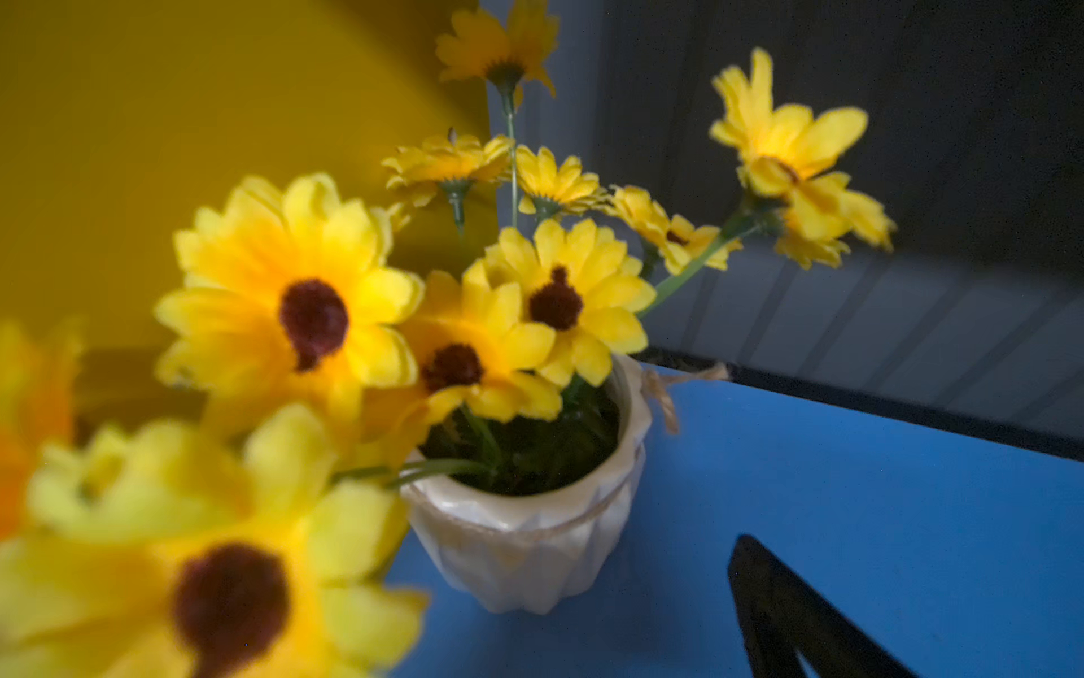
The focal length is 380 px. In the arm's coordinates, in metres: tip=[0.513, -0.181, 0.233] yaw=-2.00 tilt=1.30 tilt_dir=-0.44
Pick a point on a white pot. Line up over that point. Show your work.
White pot: pixel (521, 552)
Where the gripper would land: (539, 585)
Error right in the picture: about -0.006 m
Error up in the picture: about 0.004 m
Picture right, in the arm's axes = (cos(yaw), sin(yaw)) = (cos(-2.00), sin(-2.00)) = (-0.416, -0.909)
Picture up, in the arm's axes = (-sin(yaw), cos(yaw)) = (0.909, -0.416)
Move = error right * picture right + error up * picture up = -0.006 * (-0.416, -0.909) + 0.004 * (0.909, -0.416) = (0.006, 0.004) m
New position = tip + move = (0.513, -0.181) + (0.006, 0.004) = (0.519, -0.177) m
Length of the move = sqrt(0.006^2 + 0.004^2) = 0.007 m
Lined up before moving (within 0.02 m)? 0.007 < 0.02, so yes
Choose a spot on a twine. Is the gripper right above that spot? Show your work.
Twine: pixel (656, 382)
Where the gripper would land: (539, 585)
Error right in the picture: about 0.036 m
Error up in the picture: about 0.045 m
Picture right, in the arm's axes = (cos(yaw), sin(yaw)) = (cos(-2.00), sin(-2.00)) = (-0.416, -0.909)
Picture up, in the arm's axes = (-sin(yaw), cos(yaw)) = (0.909, -0.416)
Move = error right * picture right + error up * picture up = 0.036 * (-0.416, -0.909) + 0.045 * (0.909, -0.416) = (0.026, -0.051) m
New position = tip + move = (0.513, -0.181) + (0.026, -0.051) = (0.539, -0.232) m
Length of the move = sqrt(0.026^2 + (-0.051)^2) = 0.057 m
Lined up (within 0.02 m)? 0.057 >= 0.02, so no
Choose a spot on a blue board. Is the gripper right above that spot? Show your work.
Blue board: pixel (927, 526)
Where the gripper would land: (539, 585)
Error right in the picture: about 0.178 m
Error up in the picture: about 0.037 m
Picture right, in the arm's axes = (cos(yaw), sin(yaw)) = (cos(-2.00), sin(-2.00)) = (-0.416, -0.909)
Picture up, in the arm's axes = (-sin(yaw), cos(yaw)) = (0.909, -0.416)
Move = error right * picture right + error up * picture up = 0.178 * (-0.416, -0.909) + 0.037 * (0.909, -0.416) = (-0.040, -0.177) m
New position = tip + move = (0.513, -0.181) + (-0.040, -0.177) = (0.473, -0.358) m
Length of the move = sqrt((-0.040)^2 + (-0.177)^2) = 0.181 m
Lined up (within 0.02 m)? 0.181 >= 0.02, so no
